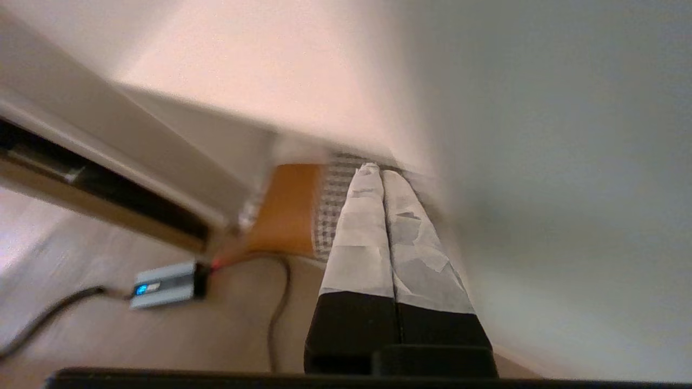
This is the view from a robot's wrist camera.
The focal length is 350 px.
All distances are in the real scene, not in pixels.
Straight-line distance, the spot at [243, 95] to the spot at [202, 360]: 78.2 cm.
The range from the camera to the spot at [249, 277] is 98.2 cm.
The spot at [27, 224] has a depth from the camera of 143.0 cm.
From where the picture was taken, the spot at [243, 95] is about 46.4 cm away.
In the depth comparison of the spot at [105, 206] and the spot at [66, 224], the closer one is the spot at [105, 206].
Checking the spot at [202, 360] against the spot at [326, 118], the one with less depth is the spot at [326, 118].
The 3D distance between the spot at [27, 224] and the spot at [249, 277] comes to 115.3 cm.
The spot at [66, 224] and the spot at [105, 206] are 79.7 cm apart.
